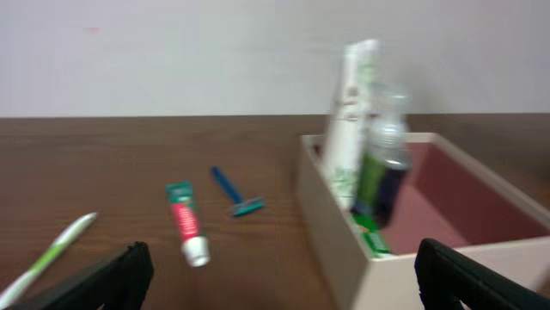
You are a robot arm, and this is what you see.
distance, fingertips to the toothpaste seen at (178, 189)	30.3 cm
the green toothbrush seen at (29, 276) distance along gripper axis	10.8 cm
offset from gripper axis to the green toothbrush seen at (29, 276)	22.8 cm left, 14.0 cm down
